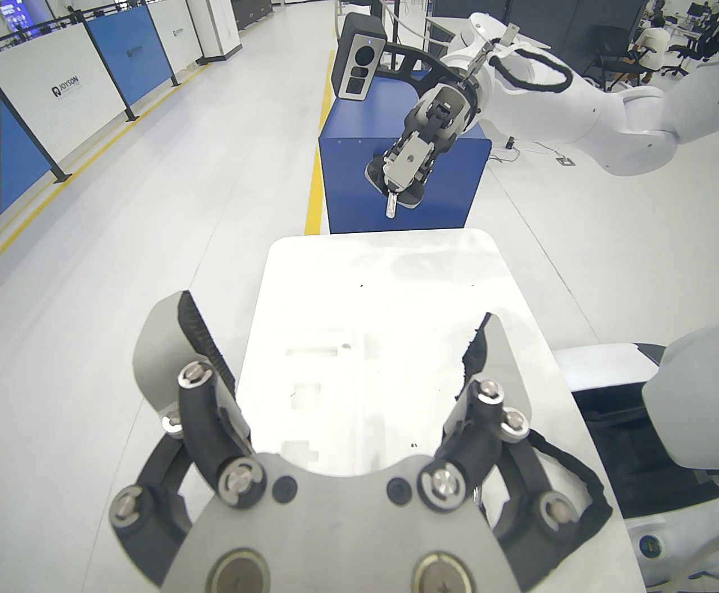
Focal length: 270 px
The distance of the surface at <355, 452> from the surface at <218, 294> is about 1.28 metres.
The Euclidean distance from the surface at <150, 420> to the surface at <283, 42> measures 7.12 metres.
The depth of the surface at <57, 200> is 2.19 metres.
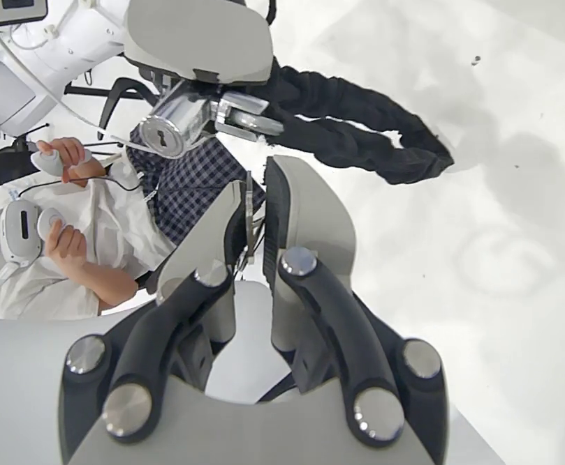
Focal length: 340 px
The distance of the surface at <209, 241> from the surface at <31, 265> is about 0.88 metres.
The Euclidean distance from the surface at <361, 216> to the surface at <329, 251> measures 0.34 metres.
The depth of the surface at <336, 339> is 0.07 metres.
